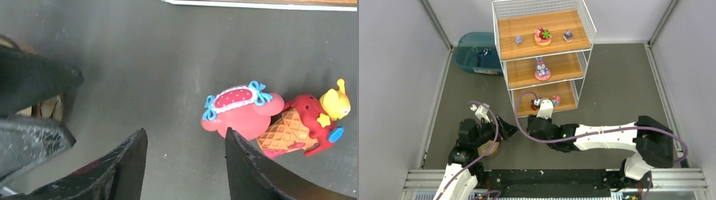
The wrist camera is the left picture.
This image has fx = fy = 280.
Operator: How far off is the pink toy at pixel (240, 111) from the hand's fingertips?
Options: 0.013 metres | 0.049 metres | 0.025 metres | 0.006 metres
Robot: 0.049 metres
